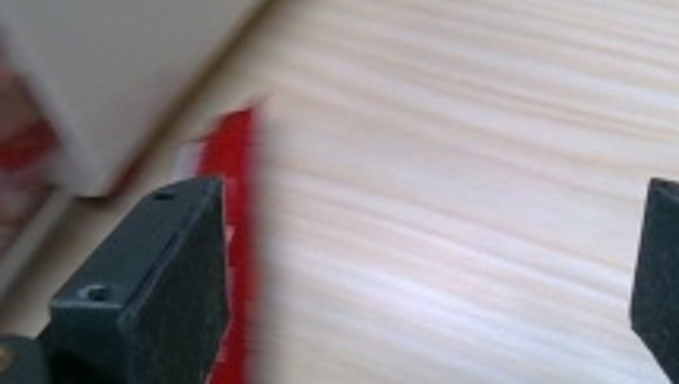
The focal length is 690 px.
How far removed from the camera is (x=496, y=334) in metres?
0.14

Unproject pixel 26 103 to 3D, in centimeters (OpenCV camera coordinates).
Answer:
(-5.7, -1.6, 12.8)

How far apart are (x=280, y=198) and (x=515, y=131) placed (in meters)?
0.06

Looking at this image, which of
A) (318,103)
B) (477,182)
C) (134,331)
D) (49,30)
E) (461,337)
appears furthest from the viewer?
(318,103)

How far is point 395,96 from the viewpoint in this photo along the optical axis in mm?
187

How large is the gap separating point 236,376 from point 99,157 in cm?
5.4

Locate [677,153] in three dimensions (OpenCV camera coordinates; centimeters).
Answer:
(8.4, -0.9, 16.7)

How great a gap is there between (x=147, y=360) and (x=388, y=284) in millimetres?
89

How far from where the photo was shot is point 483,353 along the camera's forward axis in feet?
0.47

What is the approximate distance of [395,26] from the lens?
0.20 metres

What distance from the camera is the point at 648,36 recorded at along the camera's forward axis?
0.19 metres

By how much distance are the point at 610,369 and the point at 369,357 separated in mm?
48

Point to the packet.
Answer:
[236, 172]

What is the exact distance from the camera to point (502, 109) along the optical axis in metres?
0.18

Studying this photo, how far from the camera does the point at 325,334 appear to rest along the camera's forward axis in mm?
148

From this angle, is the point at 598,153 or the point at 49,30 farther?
the point at 598,153

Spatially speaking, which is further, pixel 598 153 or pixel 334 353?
pixel 598 153

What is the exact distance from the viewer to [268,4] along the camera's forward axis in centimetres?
21.6
